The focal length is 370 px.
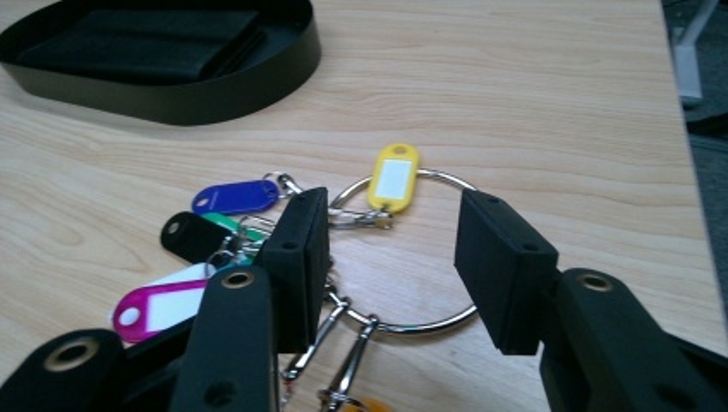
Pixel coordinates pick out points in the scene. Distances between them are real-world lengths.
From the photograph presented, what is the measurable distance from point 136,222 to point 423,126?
0.549ft

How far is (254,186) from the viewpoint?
0.196 m

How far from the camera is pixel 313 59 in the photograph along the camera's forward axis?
271mm

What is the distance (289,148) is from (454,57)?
0.457ft

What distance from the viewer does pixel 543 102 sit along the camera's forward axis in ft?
0.734

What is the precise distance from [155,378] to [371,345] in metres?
0.090

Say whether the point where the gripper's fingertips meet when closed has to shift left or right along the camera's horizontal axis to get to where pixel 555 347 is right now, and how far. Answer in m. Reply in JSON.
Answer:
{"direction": "right", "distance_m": 0.028}

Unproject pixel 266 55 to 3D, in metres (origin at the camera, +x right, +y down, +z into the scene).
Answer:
(-0.077, -0.120, 0.298)

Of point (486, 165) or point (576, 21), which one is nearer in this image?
point (486, 165)

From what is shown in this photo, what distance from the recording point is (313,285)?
0.079m

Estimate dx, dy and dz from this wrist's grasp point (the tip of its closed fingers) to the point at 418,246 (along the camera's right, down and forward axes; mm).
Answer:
(16, 12, 54)

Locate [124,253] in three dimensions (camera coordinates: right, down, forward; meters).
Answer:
(-0.118, 0.024, 0.184)

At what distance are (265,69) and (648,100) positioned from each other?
9.05 inches

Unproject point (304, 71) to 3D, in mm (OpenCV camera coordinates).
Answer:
(-42, -95, 264)

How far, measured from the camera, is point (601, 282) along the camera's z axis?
69mm

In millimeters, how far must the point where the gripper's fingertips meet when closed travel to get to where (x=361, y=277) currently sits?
54

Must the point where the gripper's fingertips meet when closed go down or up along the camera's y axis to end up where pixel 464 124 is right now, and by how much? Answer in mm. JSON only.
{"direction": "up", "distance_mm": 54}

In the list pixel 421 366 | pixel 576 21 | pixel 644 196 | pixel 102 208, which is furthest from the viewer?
pixel 576 21

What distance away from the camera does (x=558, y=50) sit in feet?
0.850

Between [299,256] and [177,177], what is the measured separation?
0.174 m

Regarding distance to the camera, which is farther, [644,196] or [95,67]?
[95,67]

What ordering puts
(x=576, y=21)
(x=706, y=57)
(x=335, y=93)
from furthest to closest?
(x=706, y=57)
(x=576, y=21)
(x=335, y=93)

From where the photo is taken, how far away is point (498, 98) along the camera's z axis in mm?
231

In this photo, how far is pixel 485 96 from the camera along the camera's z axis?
0.234m

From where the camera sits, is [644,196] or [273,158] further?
[273,158]

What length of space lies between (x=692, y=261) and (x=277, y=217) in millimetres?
179

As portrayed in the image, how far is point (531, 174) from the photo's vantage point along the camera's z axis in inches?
7.39
